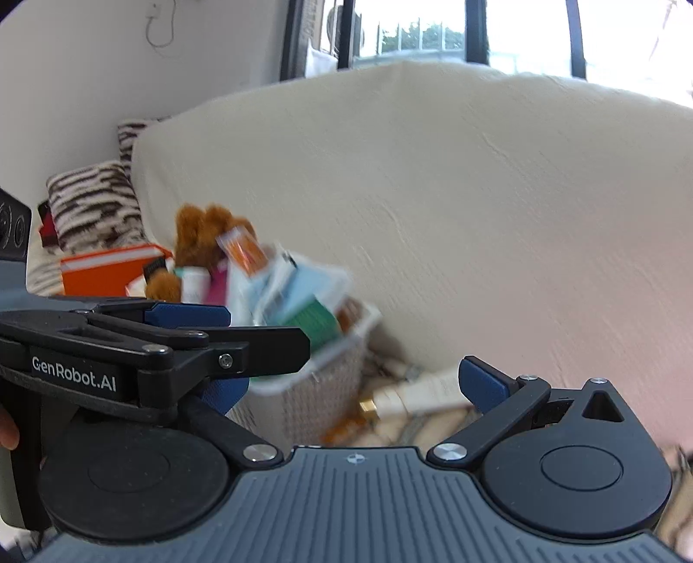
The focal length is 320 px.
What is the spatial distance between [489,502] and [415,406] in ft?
1.277

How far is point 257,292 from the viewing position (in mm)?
340

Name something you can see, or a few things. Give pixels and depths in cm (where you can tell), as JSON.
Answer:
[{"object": "green box", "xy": [316, 323], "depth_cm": 30.9}, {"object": "orange book", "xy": [104, 269], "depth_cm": 59.9}, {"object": "brown plush bear", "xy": [195, 243], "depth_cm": 43.1}, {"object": "orange packet", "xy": [243, 253], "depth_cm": 37.1}, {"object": "white mesh basket", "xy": [316, 390]}, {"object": "gold cap", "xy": [369, 409], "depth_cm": 41.1}]

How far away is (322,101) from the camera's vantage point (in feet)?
1.849

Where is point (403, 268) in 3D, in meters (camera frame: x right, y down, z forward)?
(0.075, -0.017, 0.472)

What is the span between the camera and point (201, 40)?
49.90 inches

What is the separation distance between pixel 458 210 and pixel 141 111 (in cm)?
182.4

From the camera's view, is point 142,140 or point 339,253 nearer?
point 339,253

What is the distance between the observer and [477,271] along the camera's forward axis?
1.334 feet

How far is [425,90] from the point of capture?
44.8 centimetres

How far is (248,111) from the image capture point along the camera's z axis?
691 mm

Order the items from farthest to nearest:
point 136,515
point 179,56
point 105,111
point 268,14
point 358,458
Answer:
point 179,56, point 105,111, point 268,14, point 358,458, point 136,515

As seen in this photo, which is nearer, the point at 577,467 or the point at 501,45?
the point at 577,467

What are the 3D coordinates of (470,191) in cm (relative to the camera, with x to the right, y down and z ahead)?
(16.1, -12.2, 40.9)

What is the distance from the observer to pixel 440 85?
434mm

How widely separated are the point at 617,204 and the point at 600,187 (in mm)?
31

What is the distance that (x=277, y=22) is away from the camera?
43.14 inches

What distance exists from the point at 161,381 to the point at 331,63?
185.6 centimetres
